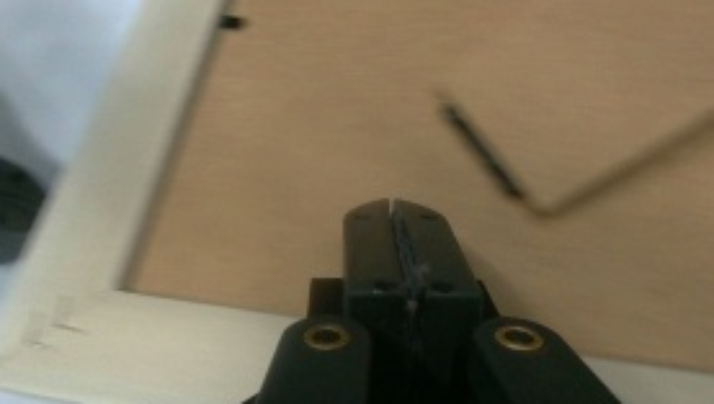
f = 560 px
Prompt: Is it the spot at (308,392) or the spot at (96,384) that's closer to the camera?
Response: The spot at (308,392)

Prompt: Could you tell me how far apart the spot at (127,281) and the spot at (308,392) really are? Round it. Say it as you would aloud.
Response: Seven centimetres

Prompt: Which one is more distant from the lens: the spot at (308,222) or the spot at (645,276)?
Response: The spot at (308,222)

Prompt: Camera distance of the spot at (127,281)? Round it. Say it as you would aloud.
Response: Twelve centimetres

